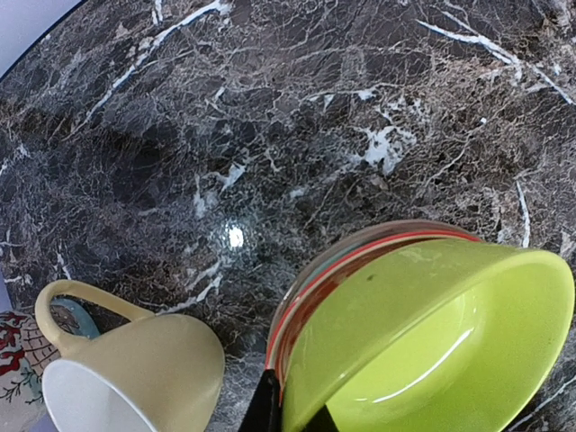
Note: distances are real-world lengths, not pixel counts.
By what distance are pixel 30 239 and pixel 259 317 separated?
0.237 metres

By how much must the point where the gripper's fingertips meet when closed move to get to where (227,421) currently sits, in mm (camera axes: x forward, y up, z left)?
(108, -104, 44)

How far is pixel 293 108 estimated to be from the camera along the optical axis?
0.180m

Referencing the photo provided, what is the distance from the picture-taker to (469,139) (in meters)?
0.161

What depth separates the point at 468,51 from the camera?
0.513ft

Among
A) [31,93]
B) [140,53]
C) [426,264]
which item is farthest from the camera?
[31,93]

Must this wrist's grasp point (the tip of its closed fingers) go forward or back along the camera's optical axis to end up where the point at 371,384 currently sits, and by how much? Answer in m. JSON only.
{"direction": "forward", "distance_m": 0.028}

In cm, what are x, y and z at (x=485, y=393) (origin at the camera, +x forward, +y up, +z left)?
(10.3, -8.0, -9.3)

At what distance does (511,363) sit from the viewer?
0.319 feet

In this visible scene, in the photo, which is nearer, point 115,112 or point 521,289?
point 521,289

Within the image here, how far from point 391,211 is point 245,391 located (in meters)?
0.158

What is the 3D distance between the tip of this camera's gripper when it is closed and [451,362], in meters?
0.083

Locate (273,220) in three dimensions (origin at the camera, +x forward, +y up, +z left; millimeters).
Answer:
(186, -2, 4)

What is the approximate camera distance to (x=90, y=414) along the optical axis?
126mm

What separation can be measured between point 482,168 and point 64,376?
0.845 feet

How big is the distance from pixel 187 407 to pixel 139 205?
13.9 centimetres

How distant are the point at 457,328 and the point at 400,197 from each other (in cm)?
8.3

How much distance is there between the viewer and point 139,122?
0.200m

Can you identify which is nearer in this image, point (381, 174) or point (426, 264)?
point (426, 264)

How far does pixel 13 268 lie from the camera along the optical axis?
241 mm

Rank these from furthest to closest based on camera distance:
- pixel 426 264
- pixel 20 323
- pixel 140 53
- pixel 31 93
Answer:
1. pixel 31 93
2. pixel 140 53
3. pixel 20 323
4. pixel 426 264

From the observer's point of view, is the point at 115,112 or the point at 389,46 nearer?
the point at 389,46

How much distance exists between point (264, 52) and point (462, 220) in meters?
0.163

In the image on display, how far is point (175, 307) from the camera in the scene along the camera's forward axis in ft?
0.662

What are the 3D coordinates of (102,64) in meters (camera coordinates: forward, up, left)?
(0.205, 0.127, 0.148)

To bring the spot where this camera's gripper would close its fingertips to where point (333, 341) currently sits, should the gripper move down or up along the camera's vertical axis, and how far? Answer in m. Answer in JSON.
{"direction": "up", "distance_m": 0.025}

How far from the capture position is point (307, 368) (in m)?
0.068
